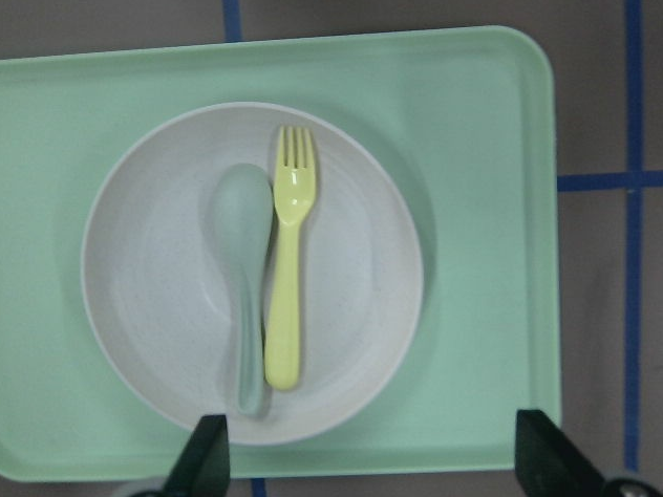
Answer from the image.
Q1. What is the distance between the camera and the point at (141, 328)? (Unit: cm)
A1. approx. 31 cm

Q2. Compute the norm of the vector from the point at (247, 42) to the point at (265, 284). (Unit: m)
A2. approx. 0.15 m

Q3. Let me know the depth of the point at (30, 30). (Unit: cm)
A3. approx. 29 cm

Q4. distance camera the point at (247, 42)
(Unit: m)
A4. approx. 0.29 m

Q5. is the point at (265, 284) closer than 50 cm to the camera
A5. yes

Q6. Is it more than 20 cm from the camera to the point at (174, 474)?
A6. no

